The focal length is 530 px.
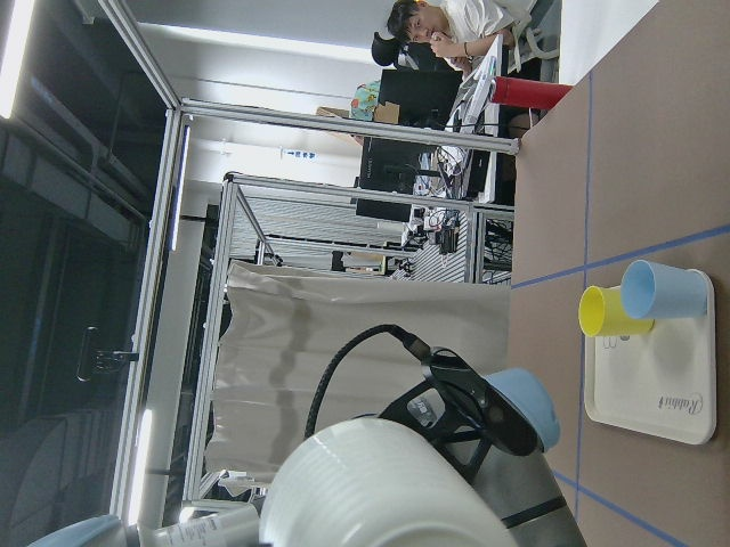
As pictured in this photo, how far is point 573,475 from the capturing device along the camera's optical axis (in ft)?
3.17

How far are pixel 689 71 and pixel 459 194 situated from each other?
1.51m

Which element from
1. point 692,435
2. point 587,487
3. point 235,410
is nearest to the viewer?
point 692,435

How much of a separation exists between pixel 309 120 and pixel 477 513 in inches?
50.02

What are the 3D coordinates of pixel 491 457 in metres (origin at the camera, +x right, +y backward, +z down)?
(0.088, -0.373, 0.131)

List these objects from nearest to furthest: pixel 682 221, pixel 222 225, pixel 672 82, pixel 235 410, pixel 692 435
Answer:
pixel 692 435
pixel 682 221
pixel 672 82
pixel 235 410
pixel 222 225

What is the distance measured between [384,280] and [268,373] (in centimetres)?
53.6

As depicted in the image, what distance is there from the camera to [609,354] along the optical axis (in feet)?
2.88

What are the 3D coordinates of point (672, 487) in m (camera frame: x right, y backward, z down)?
(0.405, -0.695, 0.285)

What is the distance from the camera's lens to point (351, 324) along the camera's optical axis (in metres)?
1.93

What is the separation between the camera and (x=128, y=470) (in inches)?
49.48

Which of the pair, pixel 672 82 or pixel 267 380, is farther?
pixel 267 380

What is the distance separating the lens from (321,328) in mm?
1926

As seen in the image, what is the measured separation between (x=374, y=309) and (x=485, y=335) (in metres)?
0.42

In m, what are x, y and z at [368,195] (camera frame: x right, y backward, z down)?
(0.010, -2.039, -0.296)

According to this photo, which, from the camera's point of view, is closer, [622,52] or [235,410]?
[622,52]

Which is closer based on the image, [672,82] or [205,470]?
[672,82]

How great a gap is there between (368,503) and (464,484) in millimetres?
58

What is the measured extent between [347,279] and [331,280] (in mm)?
59

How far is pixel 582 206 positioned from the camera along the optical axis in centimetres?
103.4

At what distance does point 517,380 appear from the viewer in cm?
39.3

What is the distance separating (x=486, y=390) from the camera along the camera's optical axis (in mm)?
377

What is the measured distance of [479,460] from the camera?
362mm
